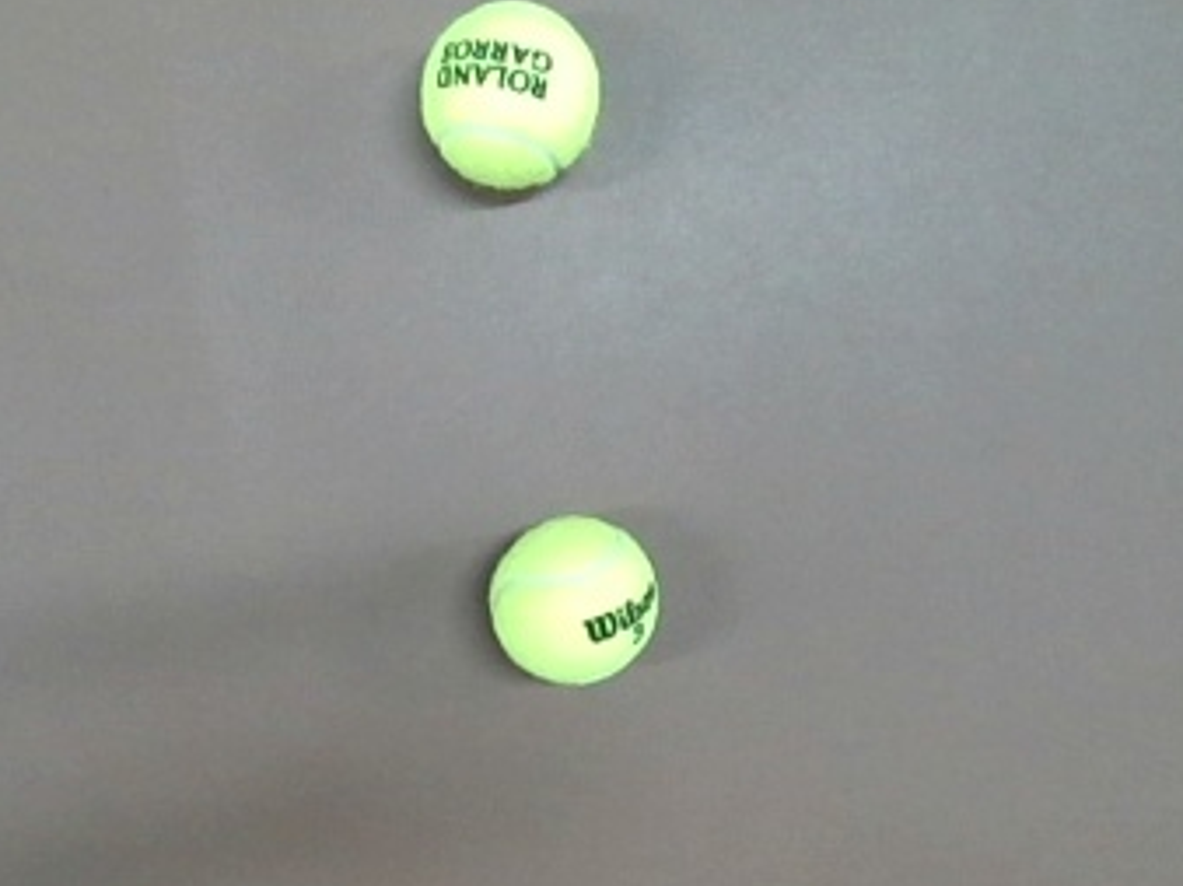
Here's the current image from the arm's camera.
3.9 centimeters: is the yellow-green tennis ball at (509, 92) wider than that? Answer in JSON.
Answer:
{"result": true}
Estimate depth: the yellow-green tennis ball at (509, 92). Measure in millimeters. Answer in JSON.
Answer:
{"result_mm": 488}
